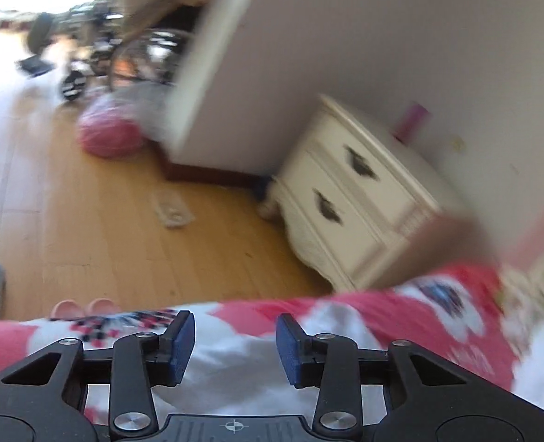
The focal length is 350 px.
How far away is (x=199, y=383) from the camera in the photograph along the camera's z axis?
10.14 inches

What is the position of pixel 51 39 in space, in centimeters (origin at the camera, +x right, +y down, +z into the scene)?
(-96.4, -84.8, 118.2)

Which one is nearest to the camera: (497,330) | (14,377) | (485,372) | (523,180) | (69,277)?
(14,377)

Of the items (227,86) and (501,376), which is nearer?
(501,376)

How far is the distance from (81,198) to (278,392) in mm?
968

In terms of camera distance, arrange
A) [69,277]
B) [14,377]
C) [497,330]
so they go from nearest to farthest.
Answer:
[14,377], [497,330], [69,277]

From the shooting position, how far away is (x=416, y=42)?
4.148ft

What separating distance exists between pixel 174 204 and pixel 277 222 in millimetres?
428

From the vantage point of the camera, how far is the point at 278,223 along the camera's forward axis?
1.400 m

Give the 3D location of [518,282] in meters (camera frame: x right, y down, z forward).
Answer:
(0.673, 0.154, 0.758)

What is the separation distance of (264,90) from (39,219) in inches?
34.03

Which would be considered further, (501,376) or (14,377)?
(501,376)

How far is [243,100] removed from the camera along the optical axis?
118.5cm

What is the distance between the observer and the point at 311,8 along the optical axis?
3.310 ft

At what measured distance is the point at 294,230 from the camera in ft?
4.092

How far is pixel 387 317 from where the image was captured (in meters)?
0.486

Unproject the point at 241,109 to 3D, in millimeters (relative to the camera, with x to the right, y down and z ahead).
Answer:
(-106, -403, 1212)

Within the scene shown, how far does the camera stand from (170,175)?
4.213 feet

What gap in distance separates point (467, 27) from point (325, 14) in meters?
0.625

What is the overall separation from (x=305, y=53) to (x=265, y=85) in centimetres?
18.8

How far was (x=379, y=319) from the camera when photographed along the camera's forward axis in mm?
470

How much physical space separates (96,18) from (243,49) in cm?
69.0
